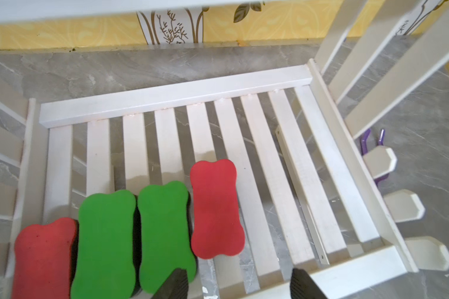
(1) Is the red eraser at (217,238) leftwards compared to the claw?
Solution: Yes.
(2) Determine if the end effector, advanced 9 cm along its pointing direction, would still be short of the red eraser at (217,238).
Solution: No.
